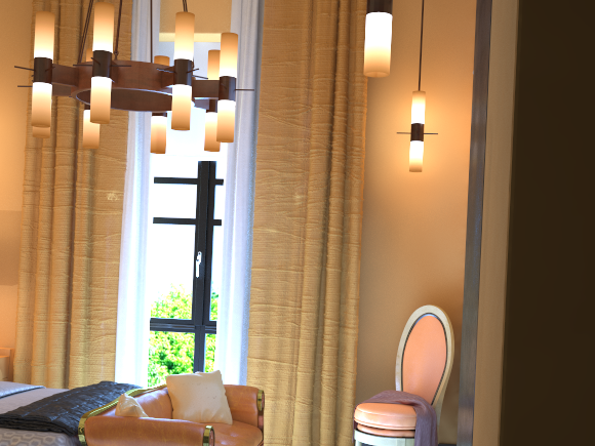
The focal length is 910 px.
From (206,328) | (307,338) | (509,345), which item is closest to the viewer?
(509,345)

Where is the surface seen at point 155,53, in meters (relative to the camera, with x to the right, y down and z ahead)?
(-1.00, -1.19, 6.51)

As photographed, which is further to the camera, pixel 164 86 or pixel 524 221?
pixel 164 86

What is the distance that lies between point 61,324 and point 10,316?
520 millimetres

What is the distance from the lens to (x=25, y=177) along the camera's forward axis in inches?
254

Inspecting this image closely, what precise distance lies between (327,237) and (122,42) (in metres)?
1.99

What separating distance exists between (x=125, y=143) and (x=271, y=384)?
1977mm

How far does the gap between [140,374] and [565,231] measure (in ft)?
17.2

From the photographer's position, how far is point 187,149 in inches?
266

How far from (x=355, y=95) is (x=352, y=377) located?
1.90 metres

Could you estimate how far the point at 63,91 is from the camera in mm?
4660

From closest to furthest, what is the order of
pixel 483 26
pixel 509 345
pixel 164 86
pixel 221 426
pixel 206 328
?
pixel 509 345, pixel 483 26, pixel 164 86, pixel 221 426, pixel 206 328

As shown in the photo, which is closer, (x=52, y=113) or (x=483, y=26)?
(x=483, y=26)

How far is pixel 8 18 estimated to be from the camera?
6.76m

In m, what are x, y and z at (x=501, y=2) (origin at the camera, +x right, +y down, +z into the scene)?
(0.40, -0.44, 1.85)

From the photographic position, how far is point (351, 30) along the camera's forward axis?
6289mm

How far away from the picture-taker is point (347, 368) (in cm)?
610

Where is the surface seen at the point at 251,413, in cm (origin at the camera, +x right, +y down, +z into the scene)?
(-28, 116, 548)

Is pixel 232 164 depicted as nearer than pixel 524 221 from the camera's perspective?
No

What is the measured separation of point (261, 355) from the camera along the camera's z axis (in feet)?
20.4

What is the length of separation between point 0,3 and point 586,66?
19.9 ft

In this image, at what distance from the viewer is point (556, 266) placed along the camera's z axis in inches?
58.5

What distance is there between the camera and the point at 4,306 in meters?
6.62
